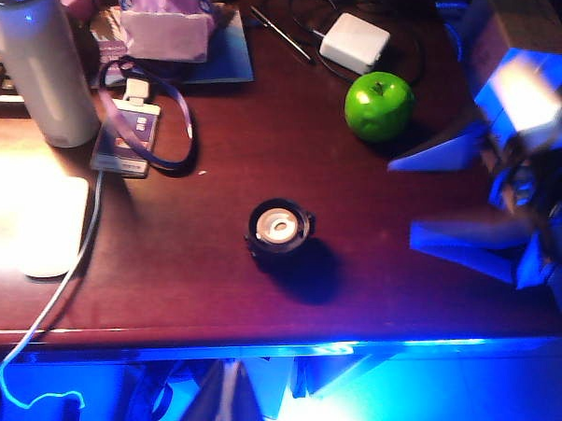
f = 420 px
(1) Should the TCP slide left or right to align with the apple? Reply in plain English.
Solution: Right, no doubt.
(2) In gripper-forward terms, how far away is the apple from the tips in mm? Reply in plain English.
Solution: That'd be 422 mm.
